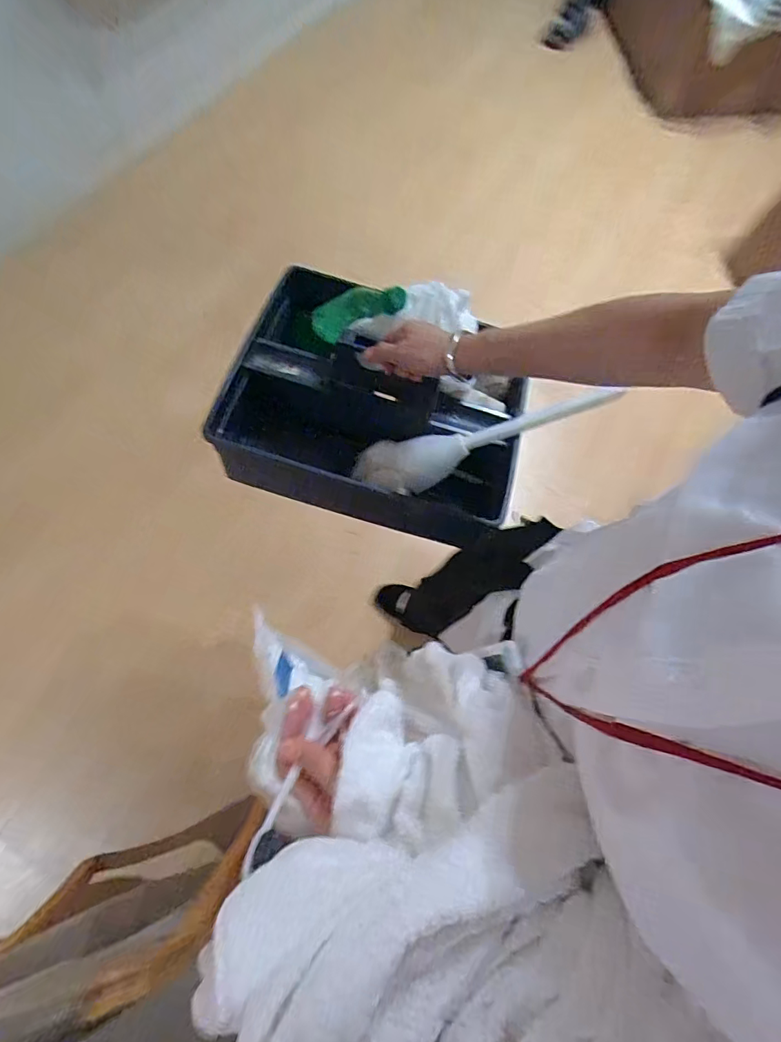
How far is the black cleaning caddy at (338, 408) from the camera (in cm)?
66.8
